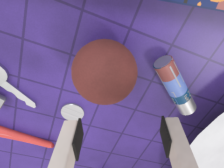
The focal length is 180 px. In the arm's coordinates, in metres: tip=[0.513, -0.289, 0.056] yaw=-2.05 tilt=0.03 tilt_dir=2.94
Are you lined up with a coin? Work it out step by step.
Coin: at (72, 111)
Spot straight below the gripper: (120, 84)
Error right in the image ≈ -0.040 m
Error up in the image ≈ -0.024 m
Image right, in the arm's axes = (cos(yaw), sin(yaw)) = (cos(-2.05), sin(-2.05)) = (-0.461, -0.887)
Image up, in the arm's axes = (-sin(yaw), cos(yaw)) = (0.887, -0.461)
Move = error right * image right + error up * image up = -0.040 * (-0.461, -0.887) + (-0.024) * (0.887, -0.461) = (-0.003, 0.047) m
New position = tip + move = (0.513, -0.289) + (-0.003, 0.047) = (0.510, -0.242) m
Distance to move = sqrt((-0.003)^2 + 0.047^2) = 0.047 m
Lined up (within 0.02 m)? 0.047 >= 0.02, so no
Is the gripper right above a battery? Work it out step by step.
Battery: at (174, 84)
Spot straight below the gripper: (120, 84)
Error right in the image ≈ 0.037 m
Error up in the image ≈ 0.008 m
Image right, in the arm's axes = (cos(yaw), sin(yaw)) = (cos(-2.05), sin(-2.05)) = (-0.461, -0.887)
Image up, in the arm's axes = (-sin(yaw), cos(yaw)) = (0.887, -0.461)
Move = error right * image right + error up * image up = 0.037 * (-0.461, -0.887) + 0.008 * (0.887, -0.461) = (-0.010, -0.037) m
New position = tip + move = (0.513, -0.289) + (-0.010, -0.037) = (0.503, -0.326) m
Distance to move = sqrt((-0.010)^2 + (-0.037)^2) = 0.038 m
Lined up (within 0.02 m)? 0.038 >= 0.02, so no
